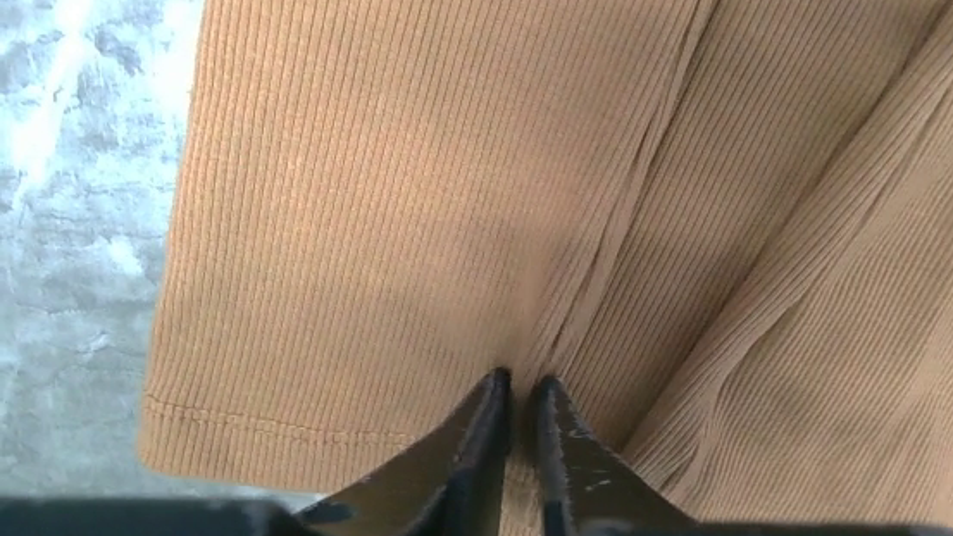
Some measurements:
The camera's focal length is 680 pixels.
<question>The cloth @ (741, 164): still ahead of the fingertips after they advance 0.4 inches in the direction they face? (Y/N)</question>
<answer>Y</answer>
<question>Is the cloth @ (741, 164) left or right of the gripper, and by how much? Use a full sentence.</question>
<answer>Taken left-right from the claw, the cloth @ (741, 164) is located 43 millimeters to the right.</answer>
